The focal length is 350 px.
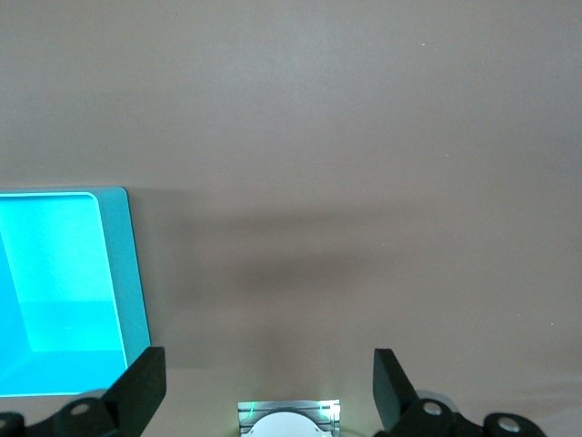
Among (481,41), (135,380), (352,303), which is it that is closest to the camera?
(135,380)

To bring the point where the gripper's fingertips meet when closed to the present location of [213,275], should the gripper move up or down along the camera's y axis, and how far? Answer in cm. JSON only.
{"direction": "down", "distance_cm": 2.7}

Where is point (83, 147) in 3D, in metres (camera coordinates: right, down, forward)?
(-0.326, -0.115, 0.542)

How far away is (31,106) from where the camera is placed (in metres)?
0.53

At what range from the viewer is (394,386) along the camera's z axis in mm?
120

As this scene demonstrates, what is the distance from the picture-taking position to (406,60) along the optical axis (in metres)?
0.50

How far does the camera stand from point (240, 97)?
519mm

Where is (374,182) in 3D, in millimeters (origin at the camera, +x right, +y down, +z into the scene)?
(125, -62, 551)

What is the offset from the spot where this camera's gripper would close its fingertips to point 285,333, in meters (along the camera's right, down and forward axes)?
(-0.005, 0.135, 0.460)

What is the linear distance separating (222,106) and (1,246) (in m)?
0.44

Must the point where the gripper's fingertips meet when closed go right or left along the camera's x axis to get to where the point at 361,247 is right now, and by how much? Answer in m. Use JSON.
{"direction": "right", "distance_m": 0.121}

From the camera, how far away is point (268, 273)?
59.4cm

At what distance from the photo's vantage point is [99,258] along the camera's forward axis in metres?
0.59

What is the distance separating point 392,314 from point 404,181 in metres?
0.23

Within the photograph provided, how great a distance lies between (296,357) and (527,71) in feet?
1.92

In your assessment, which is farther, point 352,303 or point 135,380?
point 352,303

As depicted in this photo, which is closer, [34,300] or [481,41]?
[481,41]

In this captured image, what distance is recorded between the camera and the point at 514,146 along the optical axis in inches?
20.97

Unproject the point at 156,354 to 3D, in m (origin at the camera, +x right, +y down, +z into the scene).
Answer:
(-0.055, 0.053, 0.141)

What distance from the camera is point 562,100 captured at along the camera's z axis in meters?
0.51

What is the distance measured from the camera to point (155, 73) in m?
0.51

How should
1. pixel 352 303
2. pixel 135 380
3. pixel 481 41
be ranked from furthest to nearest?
pixel 352 303 > pixel 481 41 > pixel 135 380

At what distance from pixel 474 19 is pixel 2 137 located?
0.72m

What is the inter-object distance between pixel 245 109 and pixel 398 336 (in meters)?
0.46

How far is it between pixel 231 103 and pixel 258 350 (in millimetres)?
422

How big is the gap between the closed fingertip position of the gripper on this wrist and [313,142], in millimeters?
416

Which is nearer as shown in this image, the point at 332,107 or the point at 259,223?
the point at 332,107
